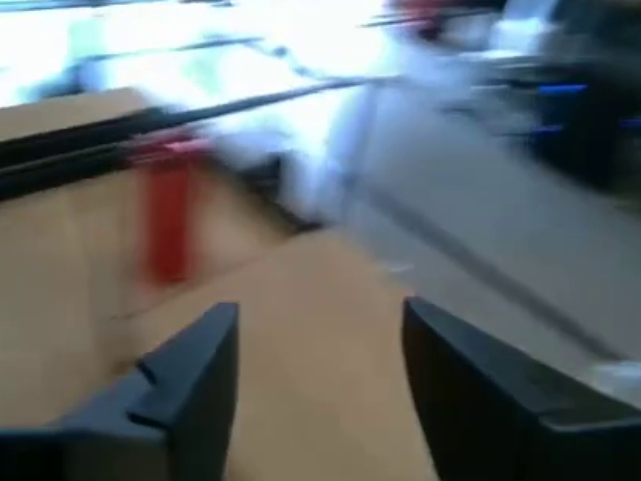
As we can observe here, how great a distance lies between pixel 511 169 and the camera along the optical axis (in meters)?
2.747

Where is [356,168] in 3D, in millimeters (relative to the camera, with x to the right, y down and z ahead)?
(164, -343, 2420)

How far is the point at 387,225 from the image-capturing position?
210.0cm

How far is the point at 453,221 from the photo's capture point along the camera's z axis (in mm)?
2235

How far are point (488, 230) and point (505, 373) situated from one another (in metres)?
2.269

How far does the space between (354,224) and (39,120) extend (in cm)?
157.7

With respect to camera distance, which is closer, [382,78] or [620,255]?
[620,255]

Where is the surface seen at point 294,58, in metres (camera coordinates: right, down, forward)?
(-0.183, -1.231, 3.386)

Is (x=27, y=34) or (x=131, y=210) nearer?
(x=131, y=210)

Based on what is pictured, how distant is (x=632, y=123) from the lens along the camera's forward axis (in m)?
2.516

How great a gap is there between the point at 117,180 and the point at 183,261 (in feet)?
0.496

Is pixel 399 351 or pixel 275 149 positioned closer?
pixel 399 351

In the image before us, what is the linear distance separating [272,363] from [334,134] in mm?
2423

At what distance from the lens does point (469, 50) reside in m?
3.894

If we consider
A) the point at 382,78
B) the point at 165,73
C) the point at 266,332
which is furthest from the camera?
the point at 382,78

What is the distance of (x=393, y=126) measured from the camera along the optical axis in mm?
2883

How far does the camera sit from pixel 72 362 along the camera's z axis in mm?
338

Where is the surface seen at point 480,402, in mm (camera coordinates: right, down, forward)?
(23, 23, 74)

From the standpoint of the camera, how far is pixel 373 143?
266.2 cm

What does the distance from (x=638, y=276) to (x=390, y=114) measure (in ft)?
4.956

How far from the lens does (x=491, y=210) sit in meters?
2.372

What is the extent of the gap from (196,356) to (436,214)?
2241mm

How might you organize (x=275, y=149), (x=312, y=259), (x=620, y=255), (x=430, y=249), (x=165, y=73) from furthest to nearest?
(x=165, y=73), (x=620, y=255), (x=430, y=249), (x=275, y=149), (x=312, y=259)
